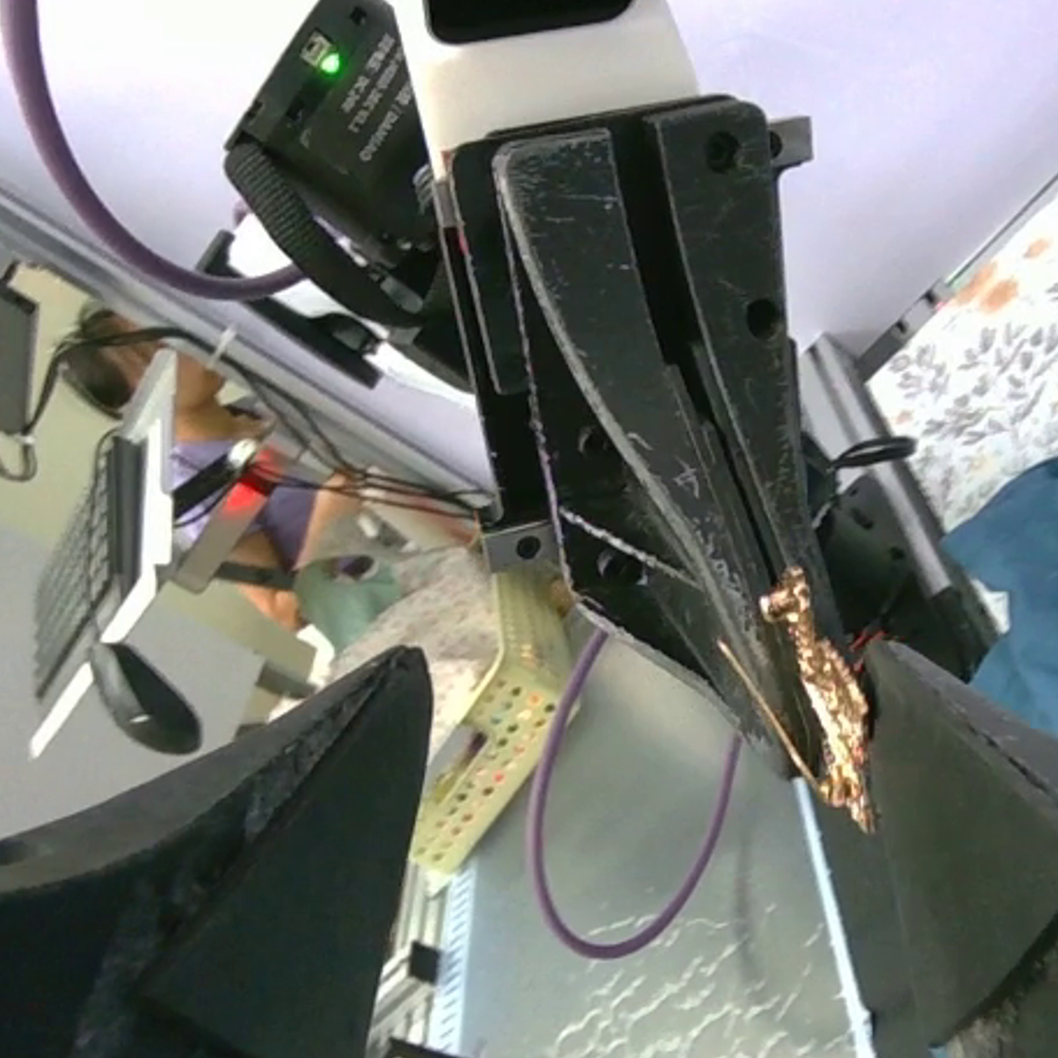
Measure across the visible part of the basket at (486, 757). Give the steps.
True size ≈ 6.8 cm
Edges: (464, 713), (543, 740)
Size in the image = √((543 - 464)² + (740 - 713)²) = 83 px
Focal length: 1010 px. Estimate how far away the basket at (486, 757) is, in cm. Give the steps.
Depth = focal length · true size / size in the image = 1010 · 6.8 / 83 = 82.7 cm
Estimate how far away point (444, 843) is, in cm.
83.2
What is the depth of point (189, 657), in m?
2.447
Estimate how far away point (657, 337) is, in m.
0.195
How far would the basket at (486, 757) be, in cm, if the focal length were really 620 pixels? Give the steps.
Depth = focal length · true size / size in the image = 620 · 6.8 / 83 = 50.8 cm
